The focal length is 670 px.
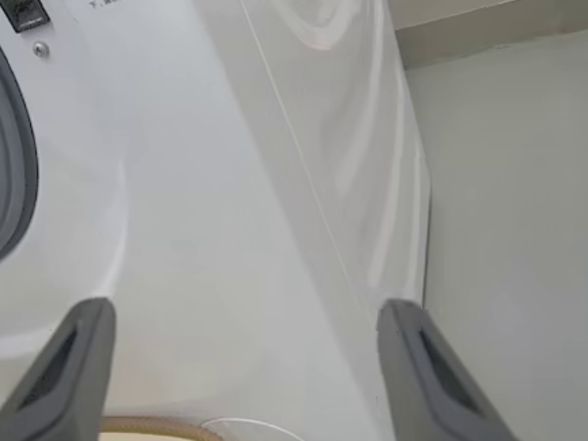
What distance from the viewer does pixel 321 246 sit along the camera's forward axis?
1.377ft

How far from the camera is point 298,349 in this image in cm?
45.2

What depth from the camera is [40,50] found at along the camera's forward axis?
0.345 m

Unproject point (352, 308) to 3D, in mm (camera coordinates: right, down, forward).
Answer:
(38, 60, 458)

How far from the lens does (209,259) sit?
40.7 cm

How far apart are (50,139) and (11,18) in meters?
0.080

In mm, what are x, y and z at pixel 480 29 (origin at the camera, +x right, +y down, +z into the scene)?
(283, -296, 1055)

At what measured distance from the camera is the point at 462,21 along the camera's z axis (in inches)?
41.47

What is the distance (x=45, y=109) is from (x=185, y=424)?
0.285m

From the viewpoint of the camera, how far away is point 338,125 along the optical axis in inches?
19.03

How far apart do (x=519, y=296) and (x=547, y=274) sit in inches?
1.53

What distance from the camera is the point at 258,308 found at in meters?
0.430

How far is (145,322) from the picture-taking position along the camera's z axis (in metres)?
0.463

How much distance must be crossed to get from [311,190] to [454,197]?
1.530 ft

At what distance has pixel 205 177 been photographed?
0.363 meters

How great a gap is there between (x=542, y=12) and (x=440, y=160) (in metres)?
0.311

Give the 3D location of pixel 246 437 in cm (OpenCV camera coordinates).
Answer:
(-4.0, 17.7, 54.5)
